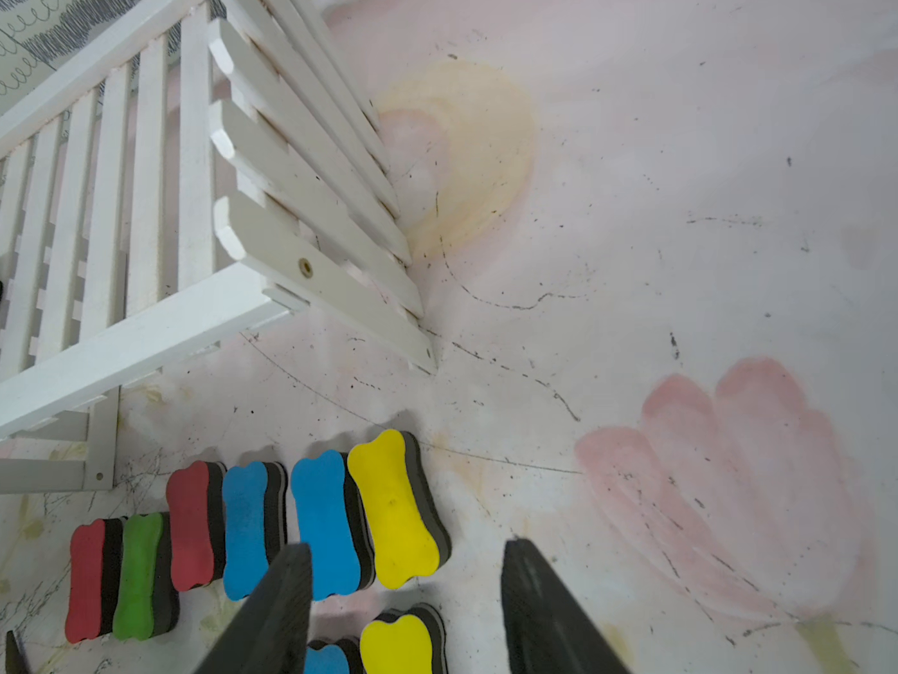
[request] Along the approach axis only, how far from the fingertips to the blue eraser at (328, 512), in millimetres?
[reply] 111 mm
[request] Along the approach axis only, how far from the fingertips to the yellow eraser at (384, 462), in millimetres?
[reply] 119 mm
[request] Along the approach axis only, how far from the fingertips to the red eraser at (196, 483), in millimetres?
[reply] 152 mm
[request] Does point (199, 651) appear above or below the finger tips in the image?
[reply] below
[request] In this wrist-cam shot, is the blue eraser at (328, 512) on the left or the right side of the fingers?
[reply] left
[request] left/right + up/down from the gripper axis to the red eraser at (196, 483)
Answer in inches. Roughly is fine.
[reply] left by 6 in and down by 5 in
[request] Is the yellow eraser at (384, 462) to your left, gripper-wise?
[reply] yes
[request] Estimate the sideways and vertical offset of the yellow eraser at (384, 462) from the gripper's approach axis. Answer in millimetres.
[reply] left by 11 mm and down by 85 mm
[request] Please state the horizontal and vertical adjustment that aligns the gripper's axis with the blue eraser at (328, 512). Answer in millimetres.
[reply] left by 43 mm and down by 114 mm
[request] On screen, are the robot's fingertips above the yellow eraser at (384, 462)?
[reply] no
